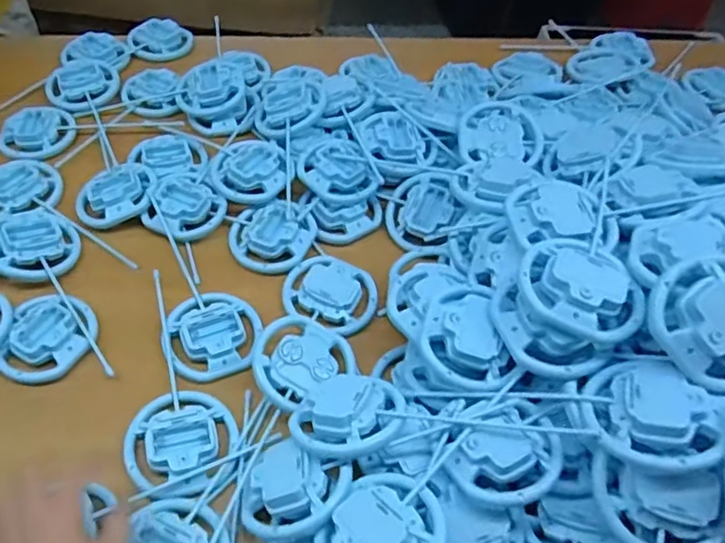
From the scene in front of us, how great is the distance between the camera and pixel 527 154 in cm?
79.1

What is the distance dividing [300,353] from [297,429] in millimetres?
91

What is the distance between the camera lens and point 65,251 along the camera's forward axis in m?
0.69

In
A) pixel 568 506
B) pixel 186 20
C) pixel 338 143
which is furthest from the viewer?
pixel 186 20

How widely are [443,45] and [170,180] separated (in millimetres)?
656

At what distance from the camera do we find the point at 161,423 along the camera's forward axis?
0.56 metres

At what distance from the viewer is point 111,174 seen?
73.7cm

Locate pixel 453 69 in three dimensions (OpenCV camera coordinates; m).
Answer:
(0.142, -0.322, 0.992)

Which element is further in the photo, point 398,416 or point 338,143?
point 338,143

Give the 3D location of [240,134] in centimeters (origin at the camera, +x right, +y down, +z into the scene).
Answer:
(-17.7, -19.8, 86.2)

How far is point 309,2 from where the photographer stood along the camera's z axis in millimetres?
1264

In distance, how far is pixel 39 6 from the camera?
44.06 inches

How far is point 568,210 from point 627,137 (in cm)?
20.2

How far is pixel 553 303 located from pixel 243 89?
553mm

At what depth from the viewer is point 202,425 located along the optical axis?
0.56 m

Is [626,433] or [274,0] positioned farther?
[274,0]

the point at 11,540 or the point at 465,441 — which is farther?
the point at 465,441

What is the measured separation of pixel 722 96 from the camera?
1048mm

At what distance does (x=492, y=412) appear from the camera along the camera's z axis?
537 millimetres

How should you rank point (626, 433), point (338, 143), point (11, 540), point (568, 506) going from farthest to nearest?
point (338, 143) > point (568, 506) > point (626, 433) > point (11, 540)

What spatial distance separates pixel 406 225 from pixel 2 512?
1.688 ft

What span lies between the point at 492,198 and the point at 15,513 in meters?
0.53

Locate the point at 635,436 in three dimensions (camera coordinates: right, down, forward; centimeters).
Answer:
(20.3, 12.4, 48.8)
